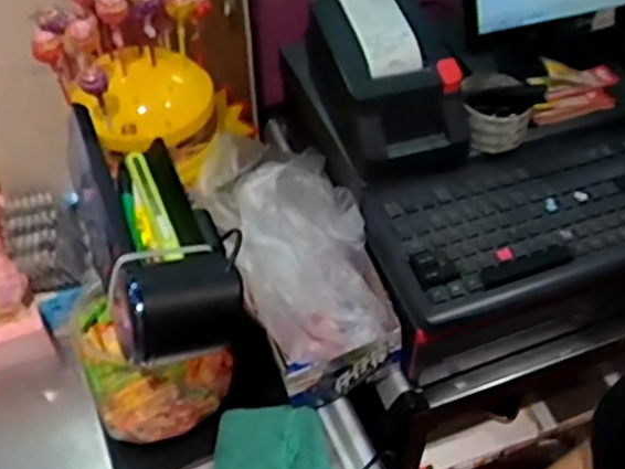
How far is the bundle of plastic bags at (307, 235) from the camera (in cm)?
72.2
